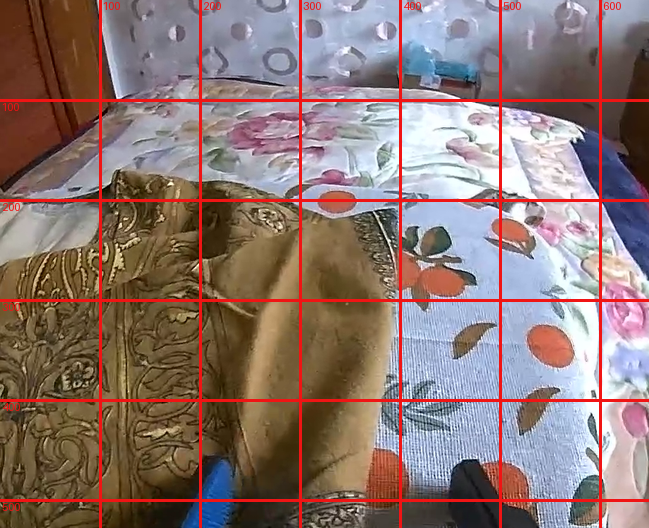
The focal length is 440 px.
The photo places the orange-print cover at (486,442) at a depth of 126 mm.
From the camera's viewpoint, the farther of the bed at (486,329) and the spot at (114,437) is the bed at (486,329).
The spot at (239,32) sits 1804 mm from the camera.
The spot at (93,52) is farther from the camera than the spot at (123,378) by 1686 mm.
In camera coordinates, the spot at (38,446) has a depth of 119 mm.
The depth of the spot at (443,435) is 129 mm.
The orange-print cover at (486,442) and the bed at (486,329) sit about 50 mm from each other.
